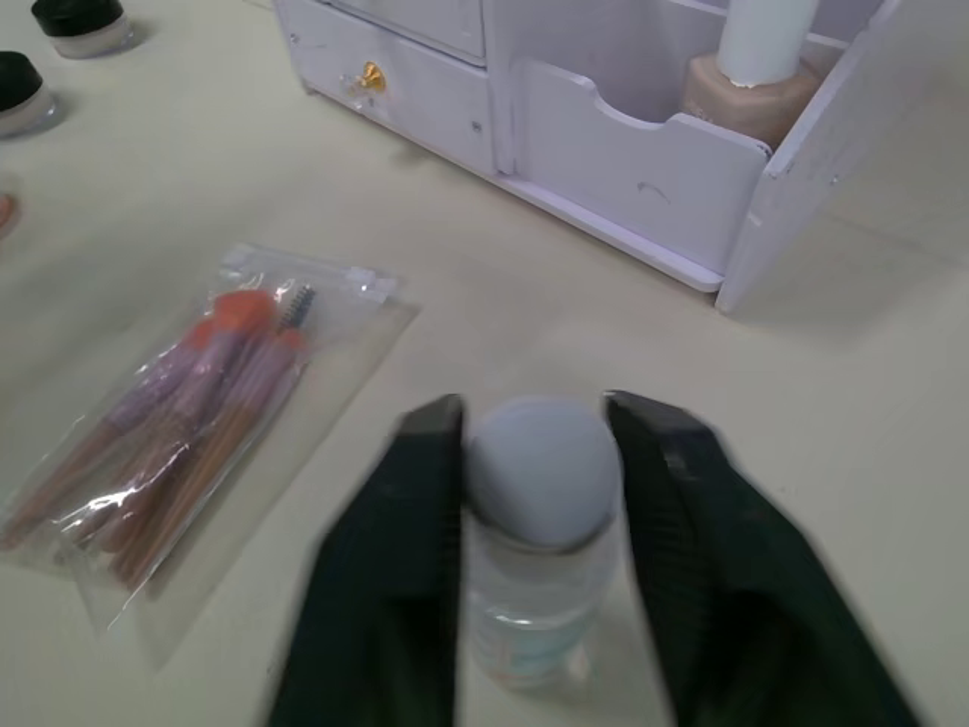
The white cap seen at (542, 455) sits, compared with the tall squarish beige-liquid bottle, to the left in the photo.
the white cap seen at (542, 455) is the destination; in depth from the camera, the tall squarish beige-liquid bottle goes closer
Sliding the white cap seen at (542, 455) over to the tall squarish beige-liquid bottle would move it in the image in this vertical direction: up.
